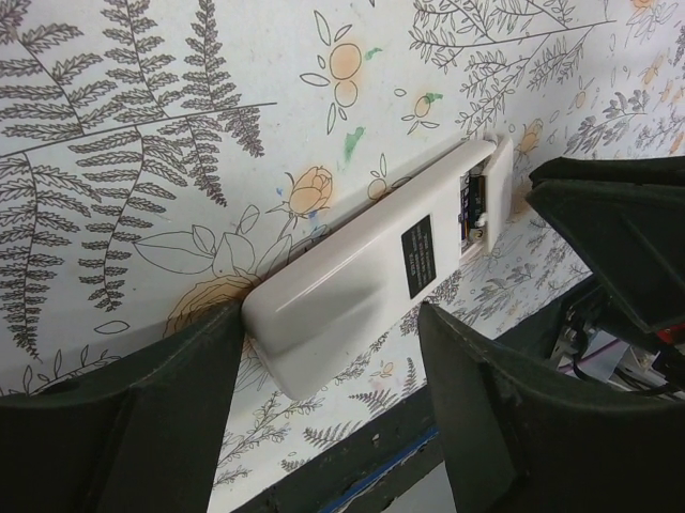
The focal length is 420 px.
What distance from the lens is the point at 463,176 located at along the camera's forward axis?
175mm

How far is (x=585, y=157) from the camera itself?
0.27m

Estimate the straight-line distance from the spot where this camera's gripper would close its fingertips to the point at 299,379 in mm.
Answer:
30

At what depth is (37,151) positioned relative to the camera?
3.76 inches

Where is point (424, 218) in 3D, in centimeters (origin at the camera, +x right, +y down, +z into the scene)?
(3.5, -1.6, 16.5)

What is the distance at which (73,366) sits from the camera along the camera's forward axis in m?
0.12

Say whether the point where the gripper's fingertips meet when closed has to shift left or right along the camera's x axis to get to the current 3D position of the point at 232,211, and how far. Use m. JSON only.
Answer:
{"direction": "left", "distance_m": 0.031}

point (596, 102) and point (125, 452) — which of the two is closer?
point (125, 452)

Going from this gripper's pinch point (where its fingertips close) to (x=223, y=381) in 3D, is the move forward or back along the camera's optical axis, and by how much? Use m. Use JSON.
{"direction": "back", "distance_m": 0.027}

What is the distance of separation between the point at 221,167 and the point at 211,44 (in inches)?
1.29

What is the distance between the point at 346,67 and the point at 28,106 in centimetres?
8.8

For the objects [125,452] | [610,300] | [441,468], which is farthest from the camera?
[610,300]

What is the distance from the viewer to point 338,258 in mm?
146

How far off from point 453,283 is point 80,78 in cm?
19.7

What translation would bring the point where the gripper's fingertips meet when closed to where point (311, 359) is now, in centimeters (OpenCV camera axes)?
(-0.7, 1.9, 0.5)

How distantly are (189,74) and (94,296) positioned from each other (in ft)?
0.22

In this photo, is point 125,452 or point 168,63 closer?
point 125,452

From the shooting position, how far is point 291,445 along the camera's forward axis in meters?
0.21

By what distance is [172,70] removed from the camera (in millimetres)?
105

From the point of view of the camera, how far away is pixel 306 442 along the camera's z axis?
0.711 ft

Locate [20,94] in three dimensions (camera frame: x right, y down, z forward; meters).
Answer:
(-0.068, -0.036, 0.089)

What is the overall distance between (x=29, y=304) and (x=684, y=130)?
49.0cm

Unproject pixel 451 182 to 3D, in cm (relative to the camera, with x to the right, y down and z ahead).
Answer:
(4.8, -3.2, 17.0)

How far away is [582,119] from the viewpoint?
0.25 m

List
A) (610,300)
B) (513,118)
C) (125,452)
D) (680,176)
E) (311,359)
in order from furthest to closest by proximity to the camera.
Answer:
(610,300)
(513,118)
(680,176)
(311,359)
(125,452)

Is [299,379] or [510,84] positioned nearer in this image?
[299,379]

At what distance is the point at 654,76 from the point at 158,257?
13.23 inches
